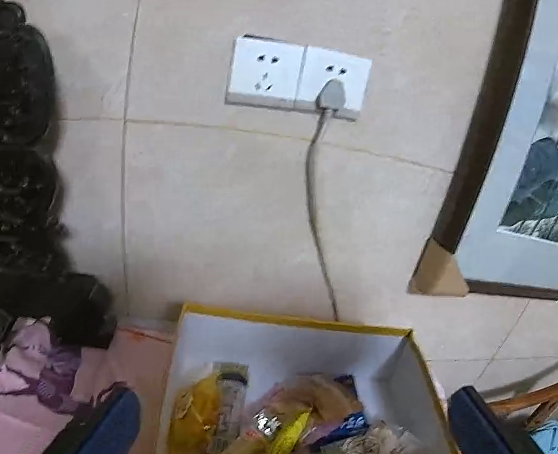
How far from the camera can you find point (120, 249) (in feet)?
1.778

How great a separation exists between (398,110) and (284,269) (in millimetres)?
291

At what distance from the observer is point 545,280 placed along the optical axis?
0.615 metres

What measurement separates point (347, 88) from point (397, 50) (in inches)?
3.47

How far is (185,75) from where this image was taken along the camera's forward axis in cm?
44.0

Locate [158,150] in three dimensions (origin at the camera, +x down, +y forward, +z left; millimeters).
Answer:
(-105, 481, 159)

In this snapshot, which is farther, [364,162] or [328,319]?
[328,319]

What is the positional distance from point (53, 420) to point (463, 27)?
0.760 m

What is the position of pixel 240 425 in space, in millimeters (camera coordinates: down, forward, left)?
(241, 417, 49)

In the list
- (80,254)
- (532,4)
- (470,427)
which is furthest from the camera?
(80,254)

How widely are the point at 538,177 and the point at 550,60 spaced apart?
195 millimetres

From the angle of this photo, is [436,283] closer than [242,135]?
No

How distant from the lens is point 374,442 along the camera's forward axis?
1.303ft

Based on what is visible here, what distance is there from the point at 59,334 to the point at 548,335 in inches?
41.55

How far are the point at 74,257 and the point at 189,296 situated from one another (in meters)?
0.201

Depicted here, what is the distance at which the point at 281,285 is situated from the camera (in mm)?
600

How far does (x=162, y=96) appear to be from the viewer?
0.448 m

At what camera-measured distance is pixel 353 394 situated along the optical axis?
0.490 m

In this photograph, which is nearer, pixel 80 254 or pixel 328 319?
pixel 80 254

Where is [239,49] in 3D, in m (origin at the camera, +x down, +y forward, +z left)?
(-0.218, 0.426, 0.049)

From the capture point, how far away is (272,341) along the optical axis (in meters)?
0.503

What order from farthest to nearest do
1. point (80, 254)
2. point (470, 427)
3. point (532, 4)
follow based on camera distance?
point (80, 254)
point (532, 4)
point (470, 427)

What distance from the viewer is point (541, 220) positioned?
0.550 meters
